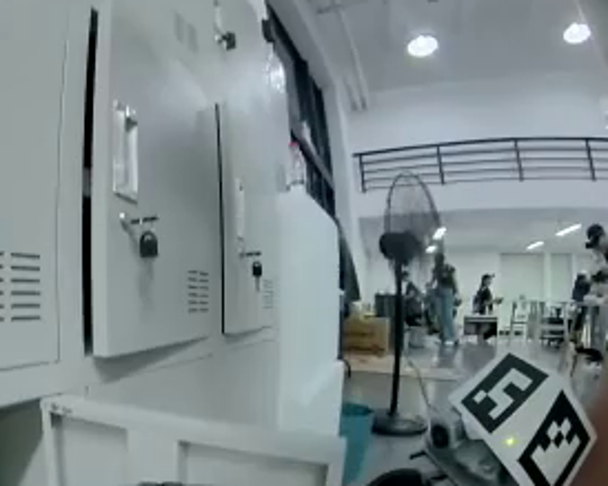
depth at the standing fan seen at <404, 234> (m):
2.09
camera-to-spot at <404, 103> distance (m):
6.33
range delta the spot at <413, 240> minus the spot at <94, 282> (m):
1.83
the spot at <449, 214> camera range (m):
6.34
line length the spot at <320, 138> to the spot at <94, 282> (m):
5.31
camera depth of the spot at <154, 331> (m):
0.35
viewer distance to the spot at <320, 138> (m):
5.32
camera depth of the spot at <223, 123> (m):
0.62
